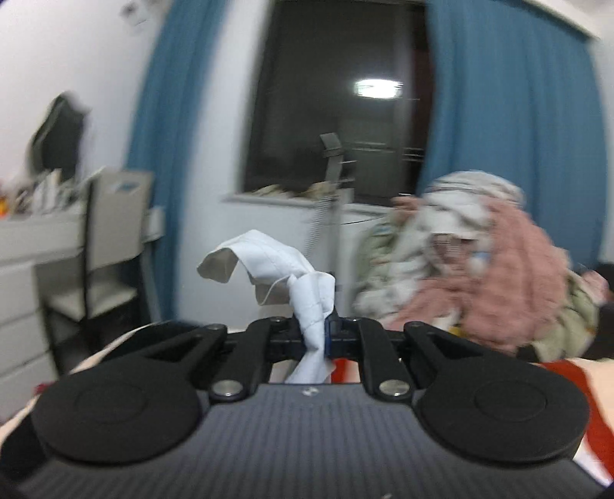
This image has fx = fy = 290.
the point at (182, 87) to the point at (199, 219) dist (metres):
0.80
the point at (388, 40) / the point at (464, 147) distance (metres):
0.83
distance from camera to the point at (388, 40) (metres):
1.41
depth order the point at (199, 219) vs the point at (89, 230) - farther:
point at (199, 219)
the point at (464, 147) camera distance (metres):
1.26
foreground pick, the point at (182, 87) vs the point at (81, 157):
point at (81, 157)
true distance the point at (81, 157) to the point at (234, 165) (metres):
0.88
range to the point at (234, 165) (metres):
1.51
